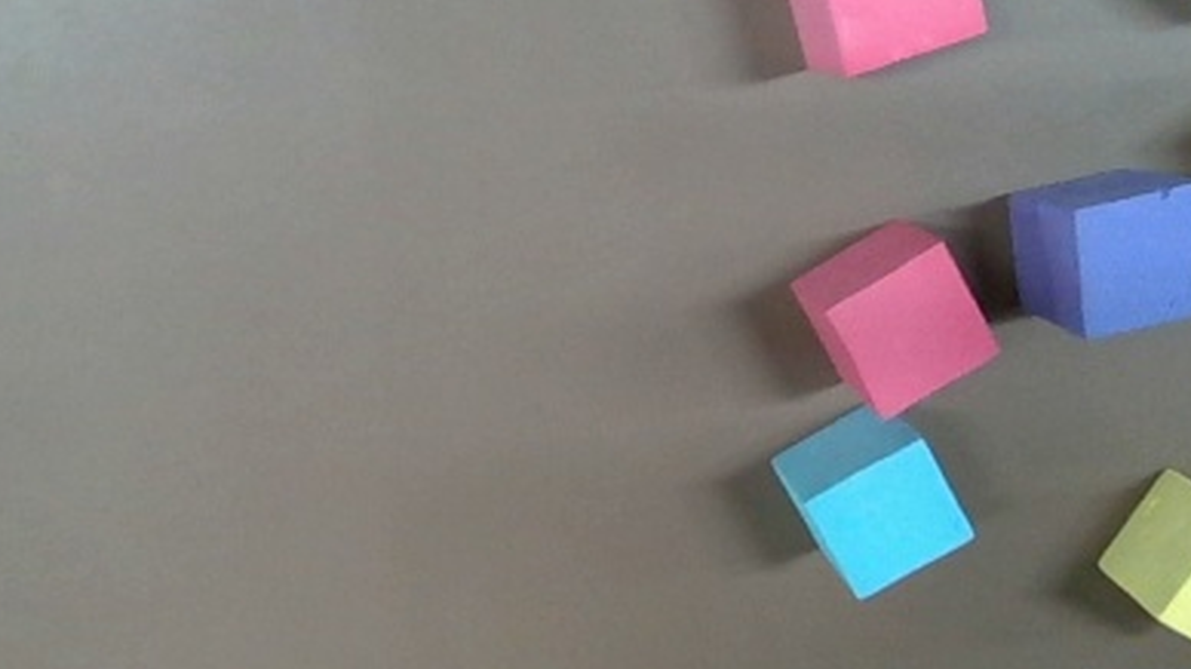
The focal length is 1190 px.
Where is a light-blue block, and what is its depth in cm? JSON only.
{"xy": [870, 489], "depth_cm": 54.0}
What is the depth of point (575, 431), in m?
0.588
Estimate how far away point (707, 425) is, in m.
0.590
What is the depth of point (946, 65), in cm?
54.9
